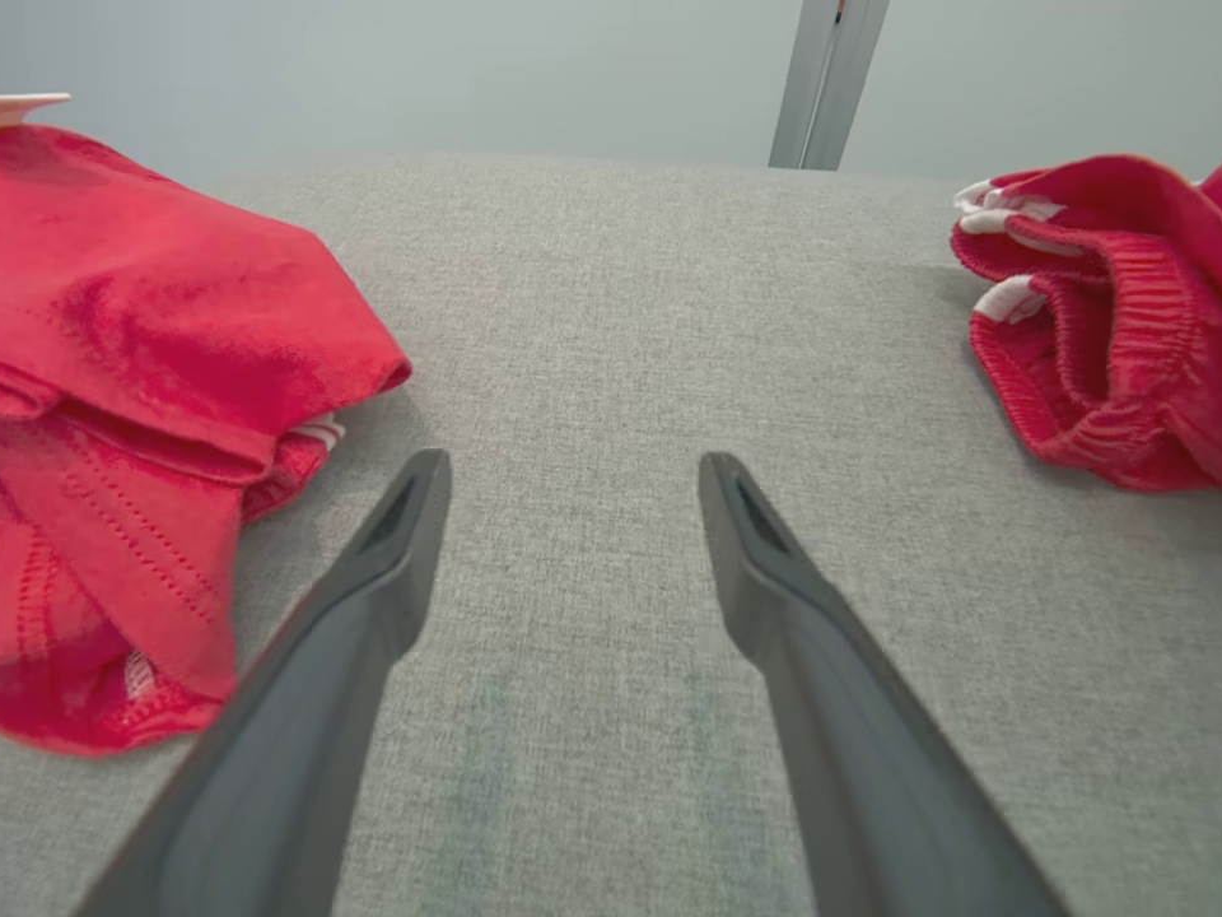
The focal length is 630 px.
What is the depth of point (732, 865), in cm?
12.3
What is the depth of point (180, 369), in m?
0.144
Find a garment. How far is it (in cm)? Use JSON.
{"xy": [1167, 330], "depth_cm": 15.0}
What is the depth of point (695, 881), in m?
0.122
